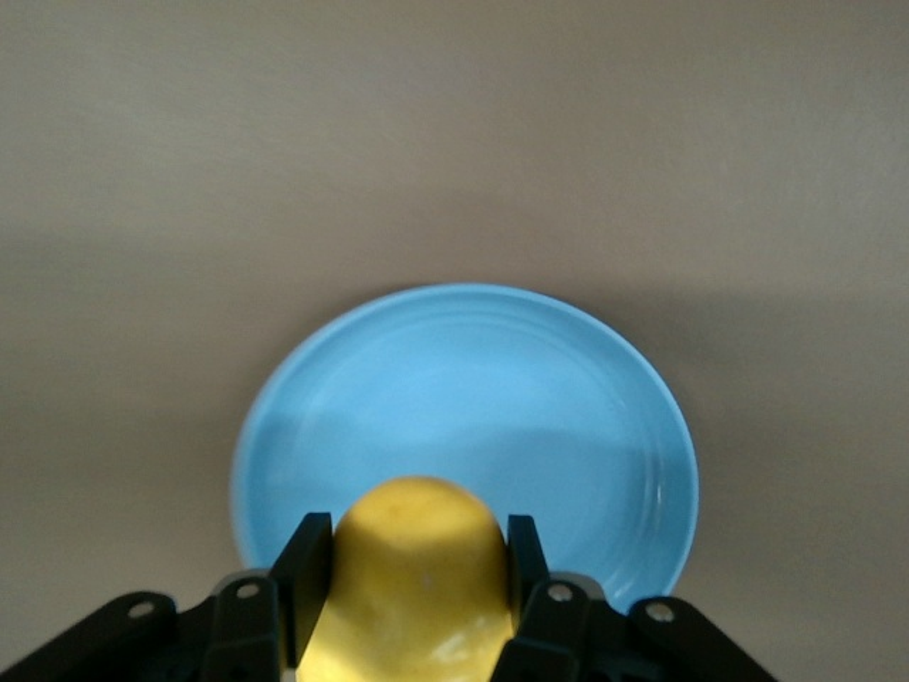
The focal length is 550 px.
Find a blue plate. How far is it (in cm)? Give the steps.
Position in the image: (500, 391)
Endpoints: (252, 410), (695, 464)
Span in the image = sqrt((695 - 252)^2 + (464 - 410)^2) = 446 px
True span: about 18.6 cm
Distance = focal length * true span / span in the image = 550 * 18.6 / 446 = 22.9 cm
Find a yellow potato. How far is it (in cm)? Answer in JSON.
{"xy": [415, 610], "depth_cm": 13.0}
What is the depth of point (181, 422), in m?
0.252
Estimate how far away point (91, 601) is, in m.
0.273
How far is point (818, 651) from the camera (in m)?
0.283
